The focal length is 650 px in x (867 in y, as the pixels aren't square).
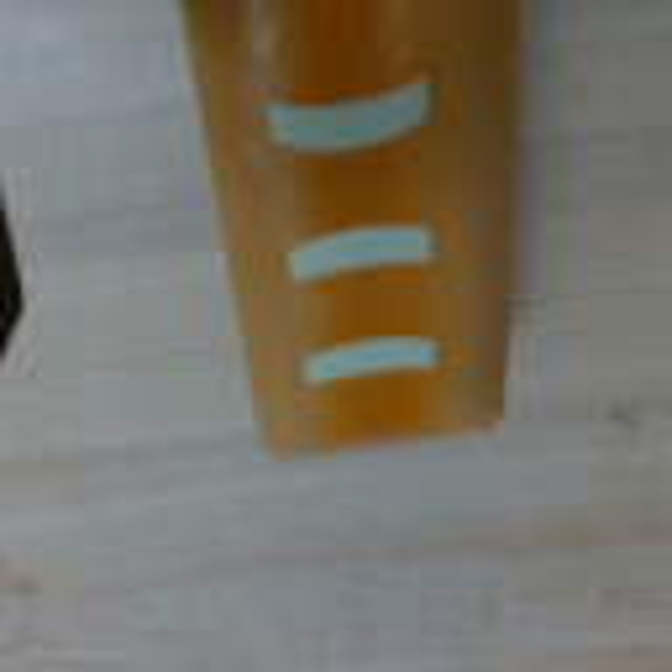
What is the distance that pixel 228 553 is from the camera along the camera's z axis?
16.4 cm

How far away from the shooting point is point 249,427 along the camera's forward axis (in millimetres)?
144

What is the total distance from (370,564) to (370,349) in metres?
0.078

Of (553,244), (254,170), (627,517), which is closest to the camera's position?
(254,170)

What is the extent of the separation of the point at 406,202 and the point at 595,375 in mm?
68

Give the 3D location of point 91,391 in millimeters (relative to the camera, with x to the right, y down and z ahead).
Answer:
(-52, 9, 139)

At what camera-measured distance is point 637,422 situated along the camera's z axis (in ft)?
0.472

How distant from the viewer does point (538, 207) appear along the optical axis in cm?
11.9

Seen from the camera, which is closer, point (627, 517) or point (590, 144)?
point (590, 144)

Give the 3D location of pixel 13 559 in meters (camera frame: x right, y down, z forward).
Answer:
(-0.081, 0.042, 0.164)

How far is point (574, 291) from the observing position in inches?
5.02

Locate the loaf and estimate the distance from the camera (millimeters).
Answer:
(354, 223), 92 millimeters

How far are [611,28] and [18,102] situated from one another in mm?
98

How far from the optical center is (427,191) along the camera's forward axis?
0.091 meters

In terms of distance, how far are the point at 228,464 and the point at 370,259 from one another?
0.070 metres

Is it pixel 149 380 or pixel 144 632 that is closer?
pixel 149 380

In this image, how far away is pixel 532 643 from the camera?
182 millimetres

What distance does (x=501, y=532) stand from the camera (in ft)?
0.527
